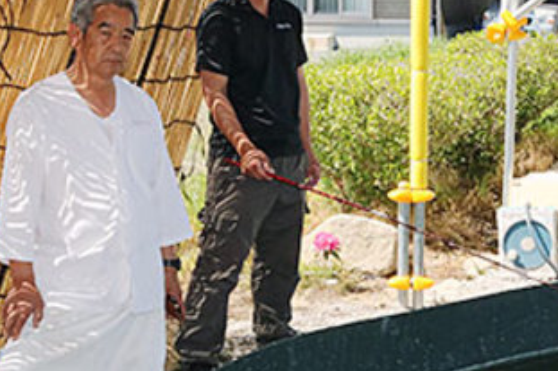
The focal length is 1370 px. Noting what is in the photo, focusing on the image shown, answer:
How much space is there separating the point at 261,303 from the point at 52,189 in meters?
2.20

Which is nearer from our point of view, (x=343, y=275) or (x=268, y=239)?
(x=268, y=239)

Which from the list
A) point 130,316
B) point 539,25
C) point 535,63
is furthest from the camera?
point 539,25

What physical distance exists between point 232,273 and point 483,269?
10.4 ft

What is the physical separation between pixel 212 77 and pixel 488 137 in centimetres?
543

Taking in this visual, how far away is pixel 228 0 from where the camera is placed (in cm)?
589

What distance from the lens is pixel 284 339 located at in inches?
236

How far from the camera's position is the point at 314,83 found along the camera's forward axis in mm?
10499

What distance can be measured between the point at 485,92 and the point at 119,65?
6.75 metres

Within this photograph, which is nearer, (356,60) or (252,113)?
(252,113)

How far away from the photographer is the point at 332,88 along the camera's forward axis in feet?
33.9

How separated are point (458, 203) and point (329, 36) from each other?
11.0 metres

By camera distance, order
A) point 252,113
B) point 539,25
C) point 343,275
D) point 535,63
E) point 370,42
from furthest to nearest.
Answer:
1. point 539,25
2. point 370,42
3. point 535,63
4. point 343,275
5. point 252,113

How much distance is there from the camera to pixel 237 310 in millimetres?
7909

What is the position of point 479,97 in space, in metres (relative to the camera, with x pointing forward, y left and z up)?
(10.87, -1.60, 0.70)

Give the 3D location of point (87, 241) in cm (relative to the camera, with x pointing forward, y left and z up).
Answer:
(445, 61, -18)

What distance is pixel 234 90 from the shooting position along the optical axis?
594 cm

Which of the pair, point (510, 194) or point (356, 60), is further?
point (356, 60)

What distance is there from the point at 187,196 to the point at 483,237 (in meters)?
2.25

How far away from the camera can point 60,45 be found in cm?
553

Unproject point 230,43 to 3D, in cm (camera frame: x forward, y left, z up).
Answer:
(586, 20, 60)

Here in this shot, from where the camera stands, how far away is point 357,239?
8890mm

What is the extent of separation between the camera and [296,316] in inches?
307
